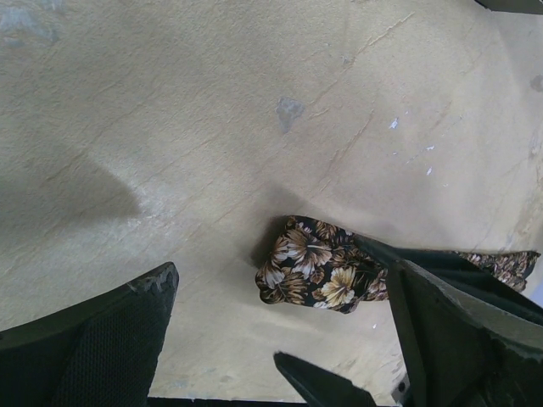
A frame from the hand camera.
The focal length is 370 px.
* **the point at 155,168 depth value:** 161 millimetres
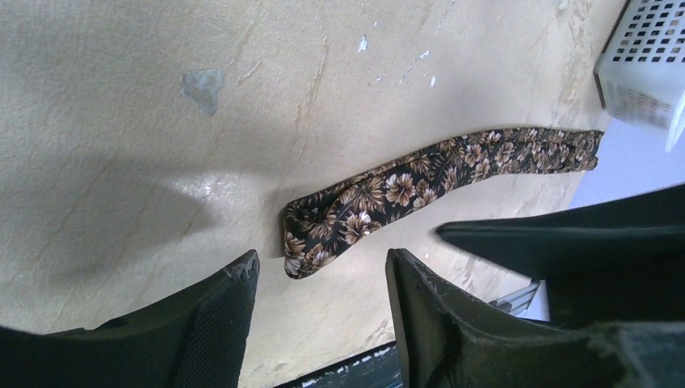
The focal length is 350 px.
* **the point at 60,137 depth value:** 107 millimetres
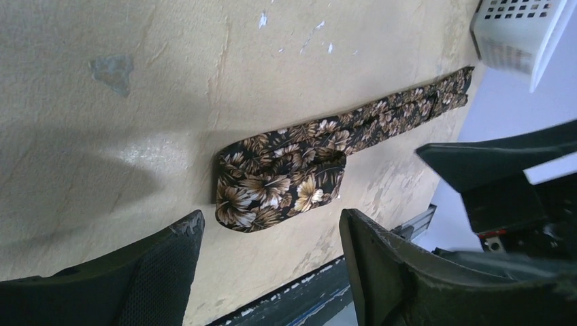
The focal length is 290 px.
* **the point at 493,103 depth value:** 701 millimetres
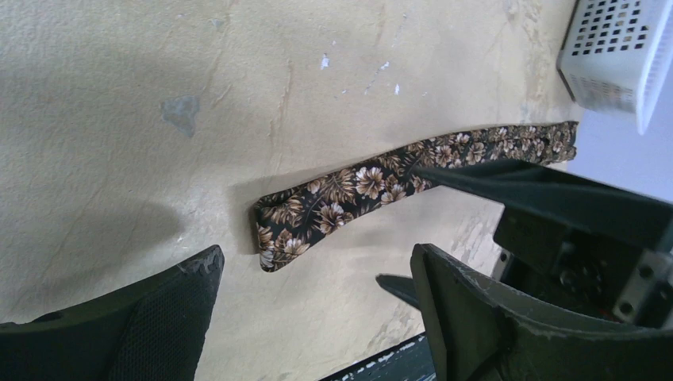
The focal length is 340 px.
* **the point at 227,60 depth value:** 152 millimetres
